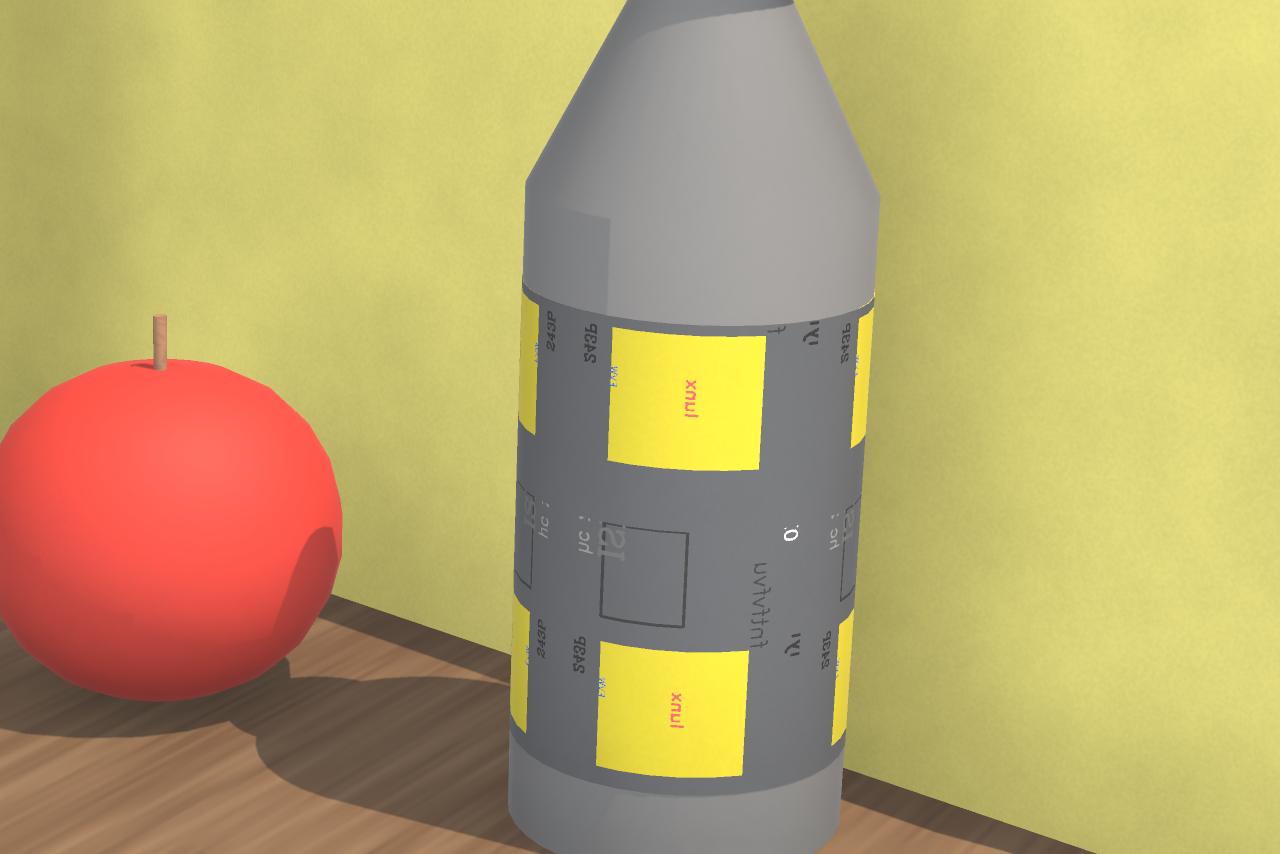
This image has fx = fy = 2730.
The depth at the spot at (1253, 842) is 44.5 cm.
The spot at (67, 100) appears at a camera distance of 59.5 cm.
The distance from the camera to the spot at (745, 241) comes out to 41.9 cm.
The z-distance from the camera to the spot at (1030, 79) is 44.3 cm.
